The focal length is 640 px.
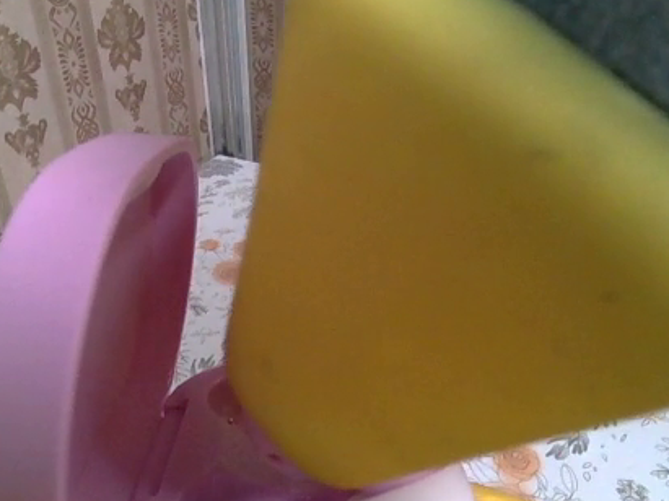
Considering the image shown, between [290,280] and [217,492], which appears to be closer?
[290,280]

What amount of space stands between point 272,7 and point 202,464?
0.743m

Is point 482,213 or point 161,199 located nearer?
point 482,213

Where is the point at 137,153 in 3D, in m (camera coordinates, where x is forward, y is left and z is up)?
(0.062, 0.019, 0.009)

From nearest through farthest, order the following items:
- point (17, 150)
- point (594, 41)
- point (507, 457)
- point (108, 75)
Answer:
point (594, 41) < point (507, 457) < point (17, 150) < point (108, 75)

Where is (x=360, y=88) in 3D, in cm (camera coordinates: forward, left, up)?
(3.4, -0.1, 0.8)

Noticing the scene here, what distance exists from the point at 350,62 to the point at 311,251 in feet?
0.041

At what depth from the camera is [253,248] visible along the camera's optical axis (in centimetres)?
4.5

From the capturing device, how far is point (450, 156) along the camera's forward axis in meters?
0.033

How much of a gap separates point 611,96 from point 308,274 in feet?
0.068

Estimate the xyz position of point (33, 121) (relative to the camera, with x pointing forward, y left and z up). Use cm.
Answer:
(57.9, 28.1, 12.1)

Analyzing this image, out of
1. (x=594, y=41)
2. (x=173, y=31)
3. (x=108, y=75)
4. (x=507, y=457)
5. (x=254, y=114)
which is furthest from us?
(x=254, y=114)

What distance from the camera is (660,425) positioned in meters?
0.414

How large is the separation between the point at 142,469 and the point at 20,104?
1.900ft

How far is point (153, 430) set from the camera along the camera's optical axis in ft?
0.258

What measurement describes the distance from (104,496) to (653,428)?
1.397 ft

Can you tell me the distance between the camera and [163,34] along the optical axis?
0.707 meters

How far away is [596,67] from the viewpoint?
0.030 metres

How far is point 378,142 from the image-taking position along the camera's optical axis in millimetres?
35

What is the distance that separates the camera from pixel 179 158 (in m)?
0.077

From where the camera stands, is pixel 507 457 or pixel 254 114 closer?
pixel 507 457

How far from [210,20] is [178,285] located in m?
0.731

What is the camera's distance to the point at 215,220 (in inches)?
25.33
